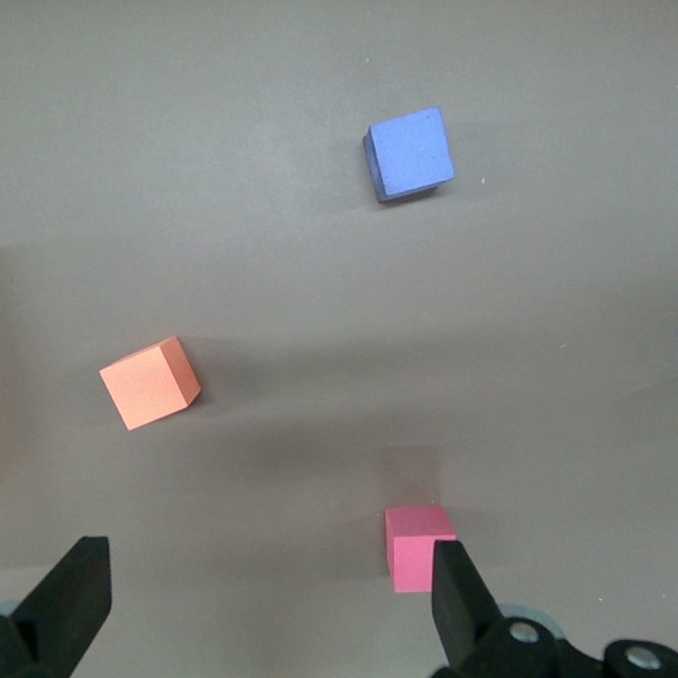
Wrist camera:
For a two-finger grasp, how wide is the block @ (151, 384)?
The block @ (151, 384) measures 7.6 cm across.
